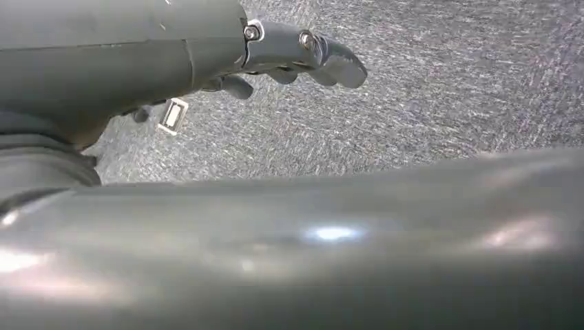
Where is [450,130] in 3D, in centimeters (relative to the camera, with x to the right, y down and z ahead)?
(19.6, -4.4, 36.6)

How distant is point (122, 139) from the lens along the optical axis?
29.39 inches

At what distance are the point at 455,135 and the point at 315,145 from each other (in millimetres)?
189

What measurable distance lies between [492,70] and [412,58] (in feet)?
0.315

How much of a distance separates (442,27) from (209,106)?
0.432m

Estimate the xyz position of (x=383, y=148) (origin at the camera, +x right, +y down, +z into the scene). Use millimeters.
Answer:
(124, -26, 404)

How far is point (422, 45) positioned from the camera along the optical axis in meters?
0.403

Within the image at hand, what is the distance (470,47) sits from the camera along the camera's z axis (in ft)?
1.224

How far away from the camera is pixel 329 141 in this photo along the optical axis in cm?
44.8

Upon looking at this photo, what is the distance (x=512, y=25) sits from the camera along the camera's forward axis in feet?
1.163

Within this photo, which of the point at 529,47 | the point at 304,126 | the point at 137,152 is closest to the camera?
the point at 529,47

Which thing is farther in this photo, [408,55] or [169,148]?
[169,148]

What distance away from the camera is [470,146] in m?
0.353

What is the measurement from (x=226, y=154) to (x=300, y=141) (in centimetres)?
15.9

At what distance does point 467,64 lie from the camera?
371mm

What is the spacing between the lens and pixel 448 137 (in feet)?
1.199

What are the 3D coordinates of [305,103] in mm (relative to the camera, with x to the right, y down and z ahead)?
(23, -103, 485)

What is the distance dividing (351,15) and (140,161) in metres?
0.545

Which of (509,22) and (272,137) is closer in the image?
(509,22)

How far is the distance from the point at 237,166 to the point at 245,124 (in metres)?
0.079

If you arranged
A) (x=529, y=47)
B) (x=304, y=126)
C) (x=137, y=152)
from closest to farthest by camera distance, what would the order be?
(x=529, y=47) → (x=304, y=126) → (x=137, y=152)

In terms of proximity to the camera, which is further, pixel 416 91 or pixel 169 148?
pixel 169 148

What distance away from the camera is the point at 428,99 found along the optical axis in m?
0.386
